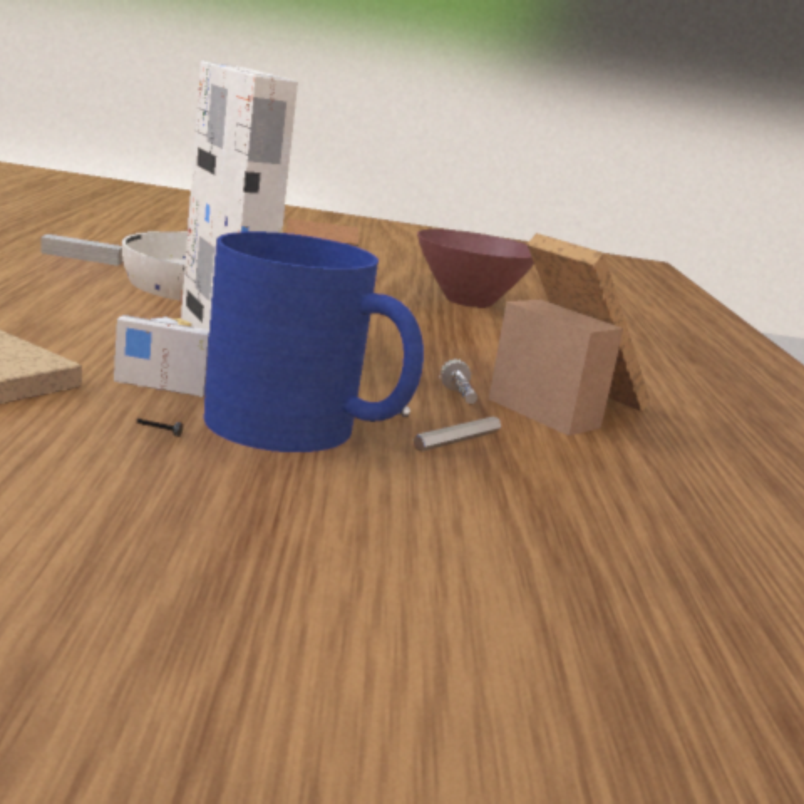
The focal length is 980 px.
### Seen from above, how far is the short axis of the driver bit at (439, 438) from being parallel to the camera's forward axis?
46°

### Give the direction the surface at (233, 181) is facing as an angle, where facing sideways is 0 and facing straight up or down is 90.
0°

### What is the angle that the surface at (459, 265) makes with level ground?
60°

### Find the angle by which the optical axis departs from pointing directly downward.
71°

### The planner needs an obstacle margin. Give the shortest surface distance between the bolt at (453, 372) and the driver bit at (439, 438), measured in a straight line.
23 mm

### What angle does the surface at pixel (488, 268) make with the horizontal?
61°

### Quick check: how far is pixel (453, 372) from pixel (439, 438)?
103 mm

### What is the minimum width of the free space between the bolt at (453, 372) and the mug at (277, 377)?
78 mm

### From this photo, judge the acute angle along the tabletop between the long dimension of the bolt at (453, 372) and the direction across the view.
80°

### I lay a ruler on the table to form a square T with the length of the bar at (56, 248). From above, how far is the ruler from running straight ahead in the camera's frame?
4°

